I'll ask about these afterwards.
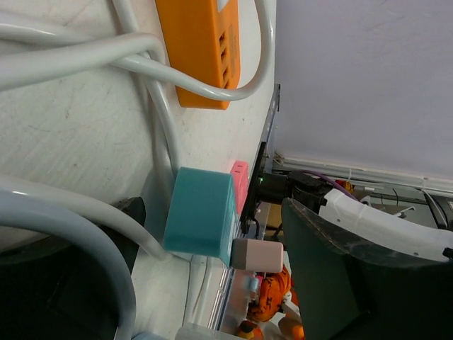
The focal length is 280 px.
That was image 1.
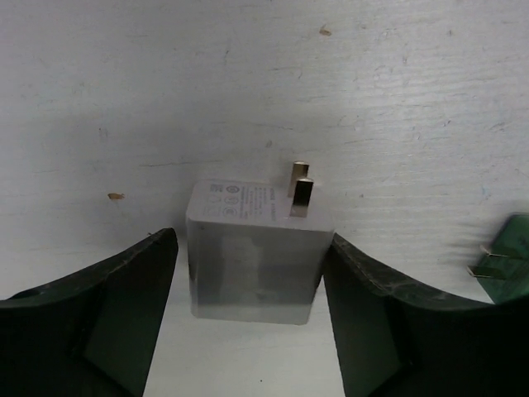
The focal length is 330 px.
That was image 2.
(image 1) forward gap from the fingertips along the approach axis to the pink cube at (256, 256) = 0.013 m
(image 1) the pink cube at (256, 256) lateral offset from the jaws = right 0.035 m
